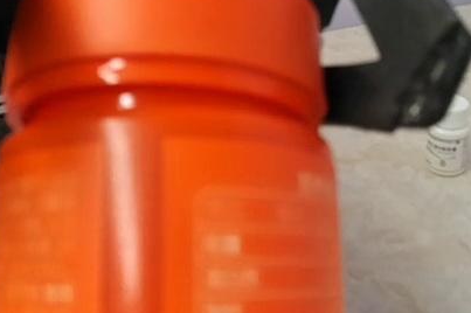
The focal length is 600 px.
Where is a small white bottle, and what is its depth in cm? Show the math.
Pixel: (448, 136)
Opposite edges: (429, 134), (467, 136)
Span in pixels = √((467 - 429)² + (136 - 134)²) = 38 px
Real span ≈ 2.9 cm
Distance from the camera = focal length × real span / span in pixels = 600 × 2.9 / 38 = 45.8 cm
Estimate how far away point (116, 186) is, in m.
0.064
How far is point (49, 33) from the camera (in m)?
0.077
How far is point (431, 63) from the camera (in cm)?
8.2
